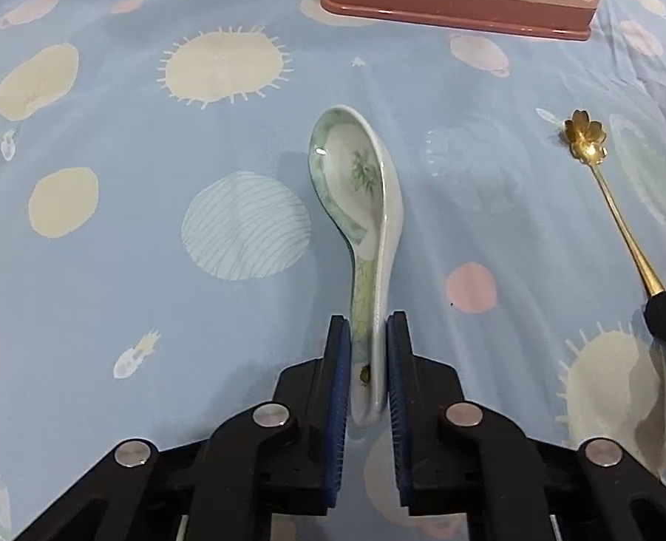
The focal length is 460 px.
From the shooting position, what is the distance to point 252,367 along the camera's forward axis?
144 millimetres

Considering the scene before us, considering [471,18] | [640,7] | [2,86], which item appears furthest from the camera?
[640,7]

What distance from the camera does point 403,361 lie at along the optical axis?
9.5 cm

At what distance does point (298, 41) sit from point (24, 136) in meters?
0.154

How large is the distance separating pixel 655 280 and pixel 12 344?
0.261m

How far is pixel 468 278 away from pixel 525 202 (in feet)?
0.157

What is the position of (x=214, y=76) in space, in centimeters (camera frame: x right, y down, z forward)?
(-6.0, -9.4, 20.5)

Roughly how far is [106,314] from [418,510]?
12.5 cm

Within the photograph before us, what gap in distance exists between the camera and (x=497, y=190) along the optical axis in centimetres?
18.1

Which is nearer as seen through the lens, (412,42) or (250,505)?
(250,505)

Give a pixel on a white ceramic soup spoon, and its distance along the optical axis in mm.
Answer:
[358,188], 157 mm

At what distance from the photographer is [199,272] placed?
158 mm

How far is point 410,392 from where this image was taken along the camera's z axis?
86mm

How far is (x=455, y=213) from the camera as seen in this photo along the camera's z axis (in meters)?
0.175

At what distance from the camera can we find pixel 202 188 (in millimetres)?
175

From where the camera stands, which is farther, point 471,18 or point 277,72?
point 471,18

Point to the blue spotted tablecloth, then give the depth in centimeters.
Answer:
[70,143], 17.9 centimeters

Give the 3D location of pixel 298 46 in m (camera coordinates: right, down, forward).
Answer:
(-0.020, -0.118, 0.220)

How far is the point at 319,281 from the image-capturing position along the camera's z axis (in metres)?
0.160
